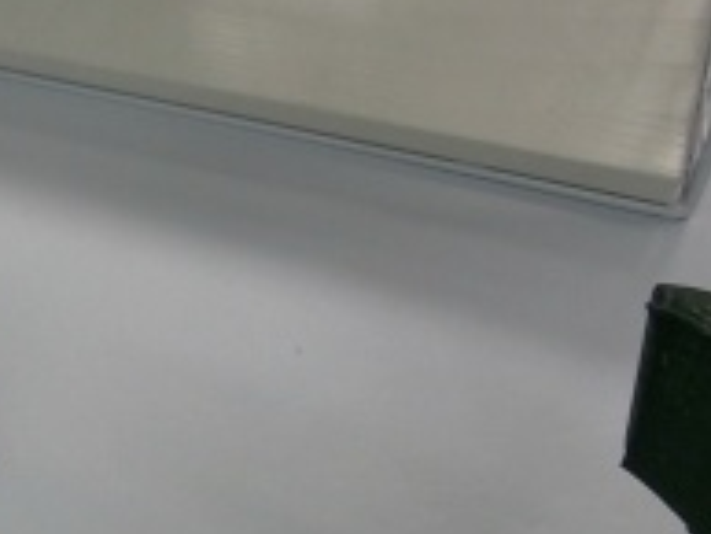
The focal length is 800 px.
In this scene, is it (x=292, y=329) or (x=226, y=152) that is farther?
(x=226, y=152)

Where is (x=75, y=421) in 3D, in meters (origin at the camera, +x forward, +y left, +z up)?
(0.184, 0.067, -0.037)

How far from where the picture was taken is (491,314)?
20.3 cm

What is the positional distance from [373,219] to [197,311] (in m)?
0.057

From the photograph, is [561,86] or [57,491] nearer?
[57,491]

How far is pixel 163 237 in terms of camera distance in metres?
0.227

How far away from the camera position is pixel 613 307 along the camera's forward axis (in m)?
0.202

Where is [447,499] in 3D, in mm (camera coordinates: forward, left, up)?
(169, -19, -49)

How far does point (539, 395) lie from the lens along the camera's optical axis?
186 millimetres

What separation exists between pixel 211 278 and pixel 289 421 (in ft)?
0.170

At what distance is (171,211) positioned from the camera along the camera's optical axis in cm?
23.4

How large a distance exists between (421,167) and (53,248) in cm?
11.1

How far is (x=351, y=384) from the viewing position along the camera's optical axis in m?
0.190

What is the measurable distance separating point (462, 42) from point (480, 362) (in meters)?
0.123

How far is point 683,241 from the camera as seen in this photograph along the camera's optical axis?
0.217 metres

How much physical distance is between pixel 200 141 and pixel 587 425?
0.481ft

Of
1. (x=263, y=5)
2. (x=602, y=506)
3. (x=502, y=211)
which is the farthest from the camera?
(x=263, y=5)

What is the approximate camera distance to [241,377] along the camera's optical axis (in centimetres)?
19.2

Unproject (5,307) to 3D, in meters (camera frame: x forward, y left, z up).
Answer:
(0.210, 0.096, -0.011)

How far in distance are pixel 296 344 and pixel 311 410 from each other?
20mm

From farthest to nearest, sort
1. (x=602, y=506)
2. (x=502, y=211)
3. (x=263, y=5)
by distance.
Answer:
(x=263, y=5)
(x=502, y=211)
(x=602, y=506)

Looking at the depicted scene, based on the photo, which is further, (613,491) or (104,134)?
(104,134)

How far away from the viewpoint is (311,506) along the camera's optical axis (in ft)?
0.551
